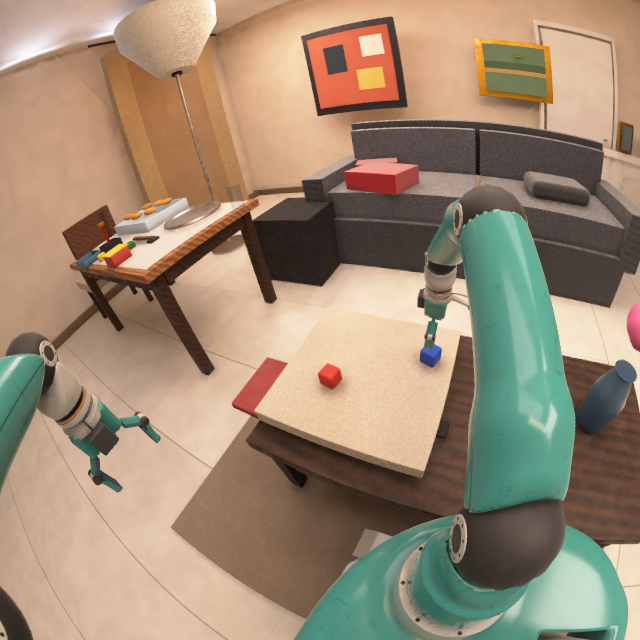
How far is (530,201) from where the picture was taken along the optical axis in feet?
4.836

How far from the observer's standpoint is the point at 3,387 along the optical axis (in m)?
0.150

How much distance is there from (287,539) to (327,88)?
3955mm

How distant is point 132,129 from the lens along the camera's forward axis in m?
2.260

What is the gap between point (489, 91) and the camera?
209.1cm

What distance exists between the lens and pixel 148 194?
8.845ft

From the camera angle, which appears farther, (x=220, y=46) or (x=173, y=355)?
(x=220, y=46)

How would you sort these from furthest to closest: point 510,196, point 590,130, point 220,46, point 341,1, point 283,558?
point 220,46 → point 341,1 → point 590,130 → point 283,558 → point 510,196

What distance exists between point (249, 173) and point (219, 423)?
171.08 inches

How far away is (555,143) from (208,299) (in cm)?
304.6

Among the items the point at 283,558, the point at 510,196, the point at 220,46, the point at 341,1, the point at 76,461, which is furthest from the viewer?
the point at 220,46

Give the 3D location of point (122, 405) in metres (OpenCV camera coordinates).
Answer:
(-1.259, 0.545, 1.563)

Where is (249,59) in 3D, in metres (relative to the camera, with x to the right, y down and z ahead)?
(-1.019, -3.764, 3.074)

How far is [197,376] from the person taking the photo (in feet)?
5.459

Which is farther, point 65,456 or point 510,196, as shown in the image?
point 65,456

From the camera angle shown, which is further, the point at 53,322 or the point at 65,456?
the point at 53,322

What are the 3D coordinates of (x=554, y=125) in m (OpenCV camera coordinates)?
(2.433, -2.018, 1.942)

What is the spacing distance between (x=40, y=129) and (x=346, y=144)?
3714 millimetres

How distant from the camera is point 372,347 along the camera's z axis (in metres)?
0.907

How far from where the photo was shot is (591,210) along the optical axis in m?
1.311

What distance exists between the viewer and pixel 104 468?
121.0 cm

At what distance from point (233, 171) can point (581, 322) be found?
13.914 ft

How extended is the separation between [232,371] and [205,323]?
598 mm
